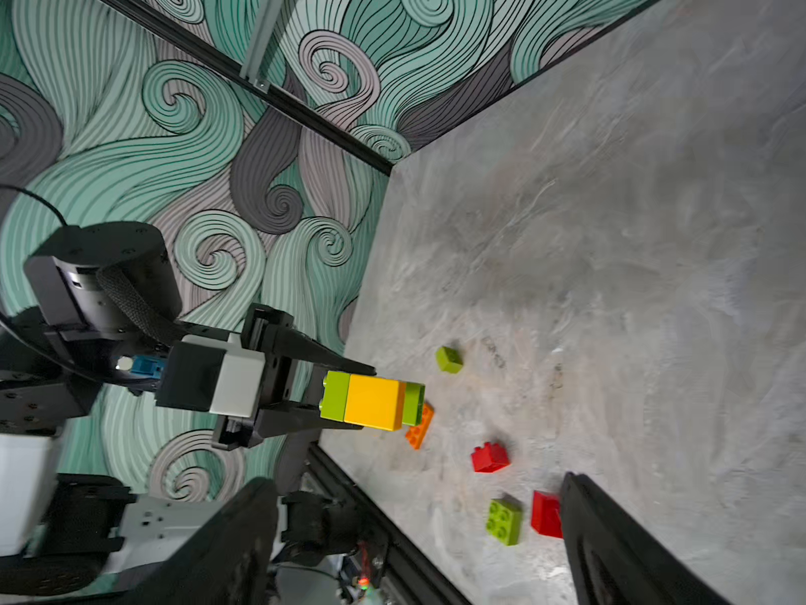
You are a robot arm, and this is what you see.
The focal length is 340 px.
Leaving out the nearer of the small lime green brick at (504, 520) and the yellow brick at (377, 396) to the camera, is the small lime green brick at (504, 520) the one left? yes
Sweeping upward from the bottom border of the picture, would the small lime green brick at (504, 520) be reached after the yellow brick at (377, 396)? no
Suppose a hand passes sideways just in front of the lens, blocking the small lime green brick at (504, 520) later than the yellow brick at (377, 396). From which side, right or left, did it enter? left
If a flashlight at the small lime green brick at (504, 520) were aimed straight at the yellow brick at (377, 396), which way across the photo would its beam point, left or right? left
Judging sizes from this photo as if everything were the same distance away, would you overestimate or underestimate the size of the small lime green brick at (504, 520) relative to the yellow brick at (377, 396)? underestimate
